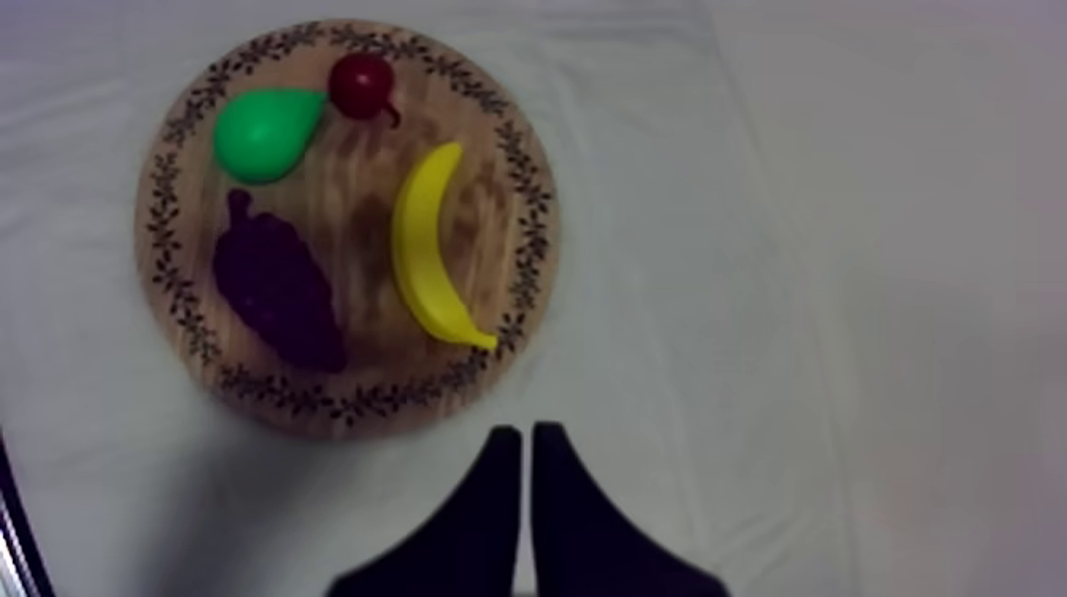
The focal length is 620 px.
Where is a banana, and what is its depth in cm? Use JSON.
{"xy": [431, 246], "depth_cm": 39.3}
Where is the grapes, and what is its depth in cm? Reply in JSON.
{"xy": [278, 286], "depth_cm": 34.4}
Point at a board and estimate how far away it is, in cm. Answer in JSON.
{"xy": [358, 207], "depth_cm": 40.9}
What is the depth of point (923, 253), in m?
0.465
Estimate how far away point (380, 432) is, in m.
0.385
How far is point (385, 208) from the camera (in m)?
0.416
